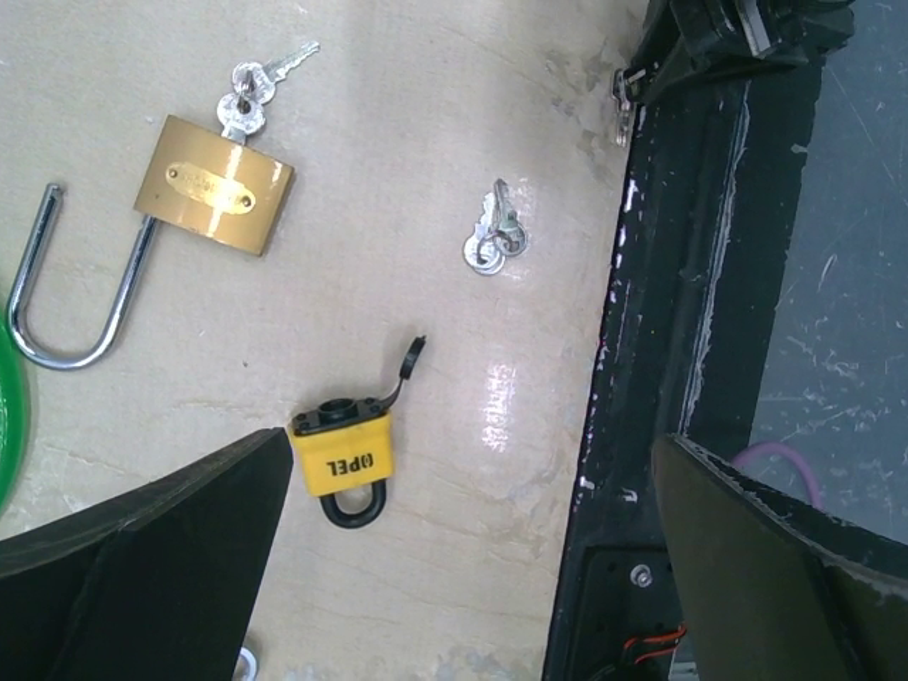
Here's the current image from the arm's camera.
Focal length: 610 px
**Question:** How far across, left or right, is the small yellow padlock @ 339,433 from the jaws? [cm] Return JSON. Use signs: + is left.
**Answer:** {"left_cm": 6.9}

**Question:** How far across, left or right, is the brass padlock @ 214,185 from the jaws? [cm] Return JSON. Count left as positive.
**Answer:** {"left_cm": 12.0}

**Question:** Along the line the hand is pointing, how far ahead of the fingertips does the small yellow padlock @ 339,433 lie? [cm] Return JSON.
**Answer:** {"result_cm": 8.1}

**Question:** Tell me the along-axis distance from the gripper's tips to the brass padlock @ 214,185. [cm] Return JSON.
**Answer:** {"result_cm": 15.4}

